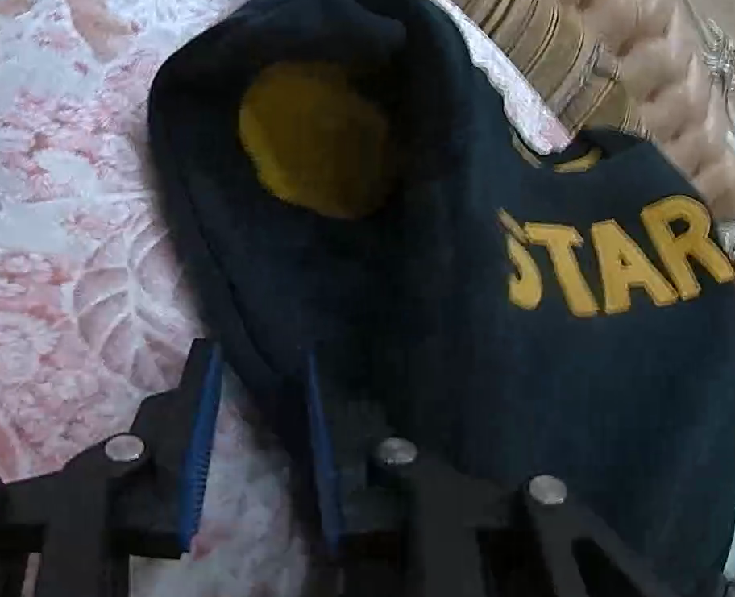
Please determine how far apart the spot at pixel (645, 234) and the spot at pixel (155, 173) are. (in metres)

0.244 metres

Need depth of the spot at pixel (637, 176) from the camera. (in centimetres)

27.0 centimetres

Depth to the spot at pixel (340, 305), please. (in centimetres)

14.3 centimetres

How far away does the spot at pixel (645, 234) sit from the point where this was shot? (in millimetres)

243 millimetres

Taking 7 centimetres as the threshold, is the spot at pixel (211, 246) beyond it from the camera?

Yes

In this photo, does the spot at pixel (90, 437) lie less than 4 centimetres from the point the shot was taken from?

No

